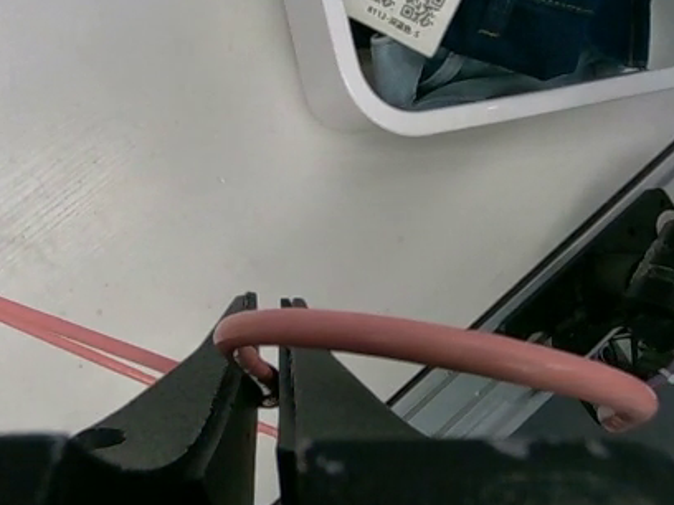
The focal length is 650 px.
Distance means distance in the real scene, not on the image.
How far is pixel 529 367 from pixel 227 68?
1.428 ft

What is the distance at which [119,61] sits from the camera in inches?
17.96

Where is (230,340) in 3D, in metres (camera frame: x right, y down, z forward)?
(-0.018, 0.015, 0.108)

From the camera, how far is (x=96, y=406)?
45.8 centimetres

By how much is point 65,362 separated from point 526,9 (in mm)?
371

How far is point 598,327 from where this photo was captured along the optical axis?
0.55 m

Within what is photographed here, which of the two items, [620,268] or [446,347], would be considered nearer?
[446,347]

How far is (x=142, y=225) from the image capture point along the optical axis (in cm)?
46.4

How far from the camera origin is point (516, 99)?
355 millimetres

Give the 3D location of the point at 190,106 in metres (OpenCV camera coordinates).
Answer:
(-0.108, -0.108, 0.472)

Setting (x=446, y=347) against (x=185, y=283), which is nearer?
(x=446, y=347)

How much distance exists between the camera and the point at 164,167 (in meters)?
0.47

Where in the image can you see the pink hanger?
(433,335)

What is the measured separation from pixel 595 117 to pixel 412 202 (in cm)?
18.6

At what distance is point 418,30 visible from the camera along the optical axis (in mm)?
345

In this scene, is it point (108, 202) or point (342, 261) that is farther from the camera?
point (342, 261)

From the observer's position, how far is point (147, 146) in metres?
0.46

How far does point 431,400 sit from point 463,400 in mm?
28
